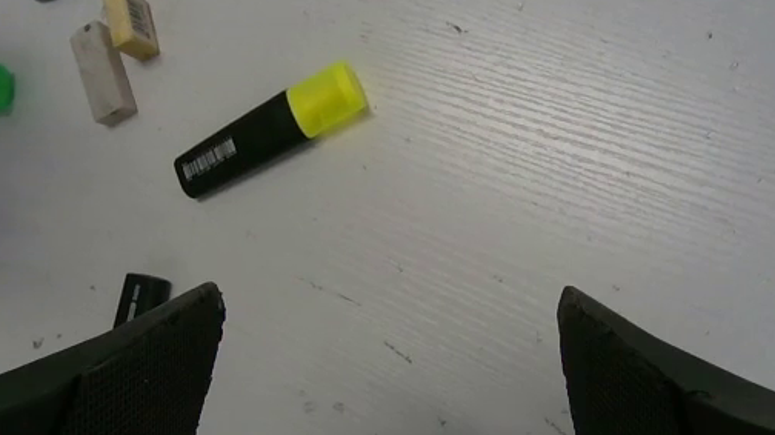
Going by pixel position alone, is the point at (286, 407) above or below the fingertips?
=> below
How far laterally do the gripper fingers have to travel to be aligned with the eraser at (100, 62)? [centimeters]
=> 16.5 centimeters to the left
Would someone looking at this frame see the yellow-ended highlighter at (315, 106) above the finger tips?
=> yep
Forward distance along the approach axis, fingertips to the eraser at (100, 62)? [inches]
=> 7.6 inches
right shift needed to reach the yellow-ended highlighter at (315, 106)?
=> nope
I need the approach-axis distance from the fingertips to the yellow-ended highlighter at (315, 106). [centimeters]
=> 14.1 centimeters
